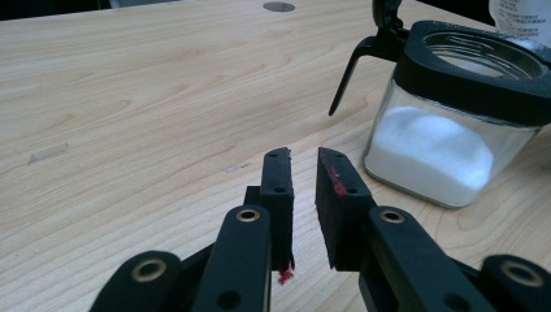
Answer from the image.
Q1. Find which of the spot at x=242, y=47 and the jar @ x=448, y=156 lies farther from the camera.
1. the jar @ x=448, y=156
2. the spot at x=242, y=47
A1. 2. the spot at x=242, y=47

Q2. How far from the camera would you say the spot at x=61, y=170 is?
1. 28.7 cm
2. 17.7 cm
A2. 2. 17.7 cm

Q3. Could you figure out which of the spot at x=224, y=65 and the spot at x=73, y=18 is farther away?
1. the spot at x=224, y=65
2. the spot at x=73, y=18
A3. 2. the spot at x=73, y=18

Q4. From the jar @ x=448, y=156, how far is the spot at x=66, y=224?
1. 40.7 cm
2. 20.4 cm
A4. 2. 20.4 cm

Q5. What's the range from the camera to the spot at x=66, y=224?
1. 7.4 cm
2. 15.1 cm
3. 10.6 cm
4. 21.4 cm
A5. 2. 15.1 cm

Q6. Let me know the depth of the spot at x=371, y=238.
1. 13.5 cm
2. 7.1 cm
A6. 2. 7.1 cm

Q7. depth from camera for the spot at x=103, y=232
1. 14.9 cm
2. 7.9 cm
A7. 1. 14.9 cm

